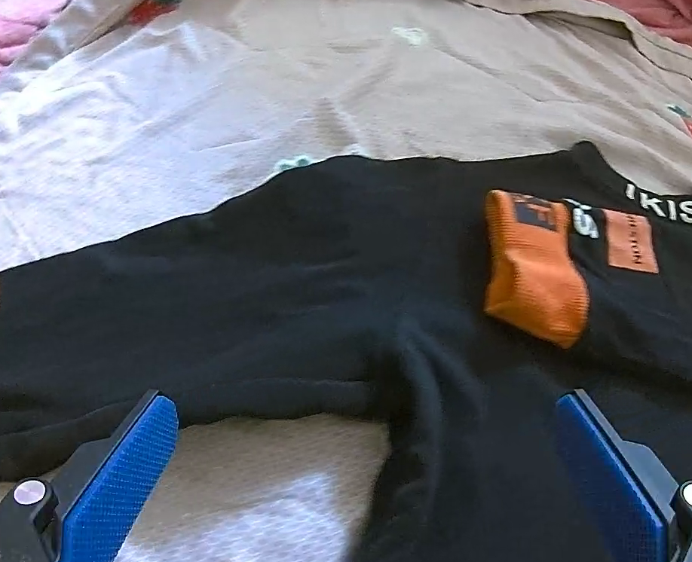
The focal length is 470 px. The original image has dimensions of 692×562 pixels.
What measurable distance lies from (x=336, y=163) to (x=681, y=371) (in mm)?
234

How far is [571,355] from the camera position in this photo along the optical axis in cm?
22.2

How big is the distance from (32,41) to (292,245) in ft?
1.101

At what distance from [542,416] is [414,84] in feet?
0.873

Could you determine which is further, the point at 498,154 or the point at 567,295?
the point at 498,154

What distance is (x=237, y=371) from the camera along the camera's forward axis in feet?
0.594

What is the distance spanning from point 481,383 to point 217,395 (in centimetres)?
11.8

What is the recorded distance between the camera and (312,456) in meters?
0.191

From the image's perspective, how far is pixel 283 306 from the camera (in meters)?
0.216

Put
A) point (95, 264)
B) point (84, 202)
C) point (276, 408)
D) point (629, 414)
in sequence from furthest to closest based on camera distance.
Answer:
point (84, 202)
point (95, 264)
point (629, 414)
point (276, 408)

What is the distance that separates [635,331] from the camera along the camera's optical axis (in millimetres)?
213

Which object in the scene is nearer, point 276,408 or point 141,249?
point 276,408

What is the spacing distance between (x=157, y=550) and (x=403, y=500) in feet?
0.348

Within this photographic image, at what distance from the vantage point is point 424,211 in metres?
0.259

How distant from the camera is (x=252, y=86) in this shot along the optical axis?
1.079 ft

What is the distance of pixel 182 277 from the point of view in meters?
0.229

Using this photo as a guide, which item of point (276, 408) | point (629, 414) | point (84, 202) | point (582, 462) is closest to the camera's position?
point (582, 462)

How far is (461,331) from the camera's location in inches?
8.67

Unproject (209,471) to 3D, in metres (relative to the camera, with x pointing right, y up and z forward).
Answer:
(-0.059, -0.082, 0.183)

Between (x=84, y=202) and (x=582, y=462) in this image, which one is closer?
(x=582, y=462)

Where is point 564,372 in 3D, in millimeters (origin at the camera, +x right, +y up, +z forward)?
(112, -47, 217)

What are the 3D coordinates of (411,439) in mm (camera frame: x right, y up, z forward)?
(26, -64, 178)

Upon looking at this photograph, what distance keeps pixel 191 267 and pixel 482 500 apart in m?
0.180
